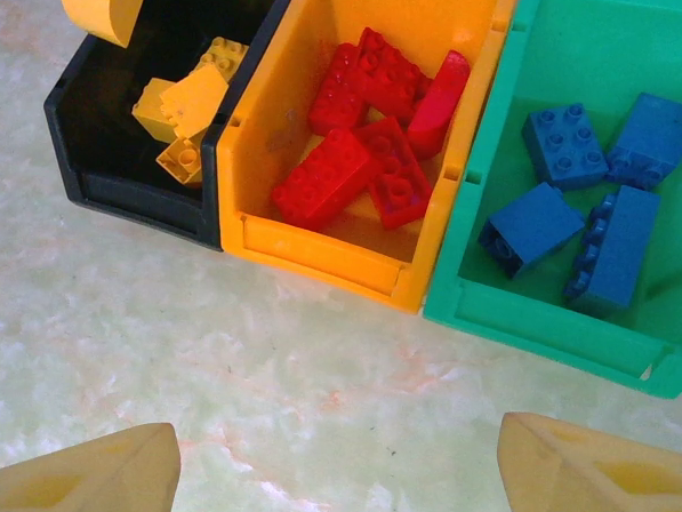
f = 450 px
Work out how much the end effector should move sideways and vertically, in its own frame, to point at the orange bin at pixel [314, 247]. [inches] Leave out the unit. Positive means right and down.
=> [-0.4, 0.8]
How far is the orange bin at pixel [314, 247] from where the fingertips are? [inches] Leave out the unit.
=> 6.1
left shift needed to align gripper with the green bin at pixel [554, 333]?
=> no
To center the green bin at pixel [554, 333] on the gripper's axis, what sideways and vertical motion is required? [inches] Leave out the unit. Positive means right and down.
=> [4.2, 1.8]
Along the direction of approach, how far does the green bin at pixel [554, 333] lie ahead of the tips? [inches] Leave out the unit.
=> 4.3
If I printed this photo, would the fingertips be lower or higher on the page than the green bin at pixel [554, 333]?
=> lower
